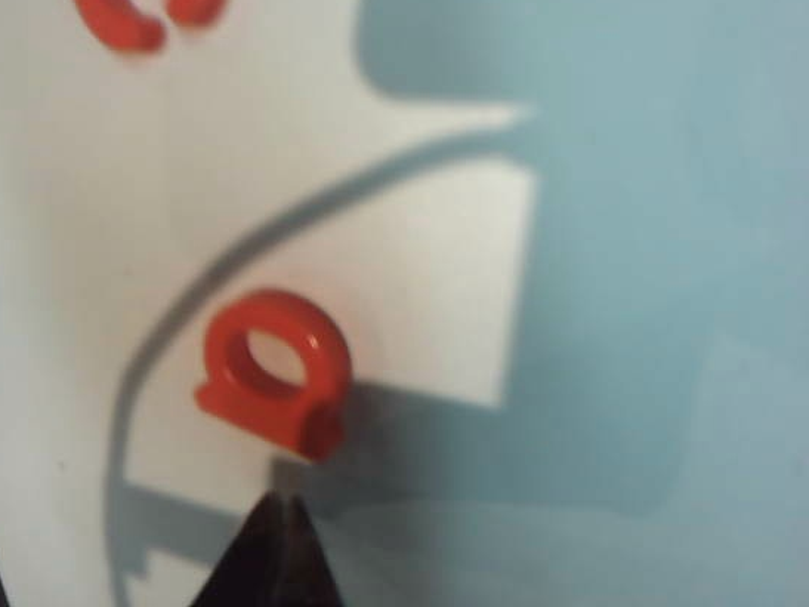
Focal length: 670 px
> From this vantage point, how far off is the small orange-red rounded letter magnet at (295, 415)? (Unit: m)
0.10
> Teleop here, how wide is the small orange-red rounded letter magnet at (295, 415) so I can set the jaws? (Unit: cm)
2
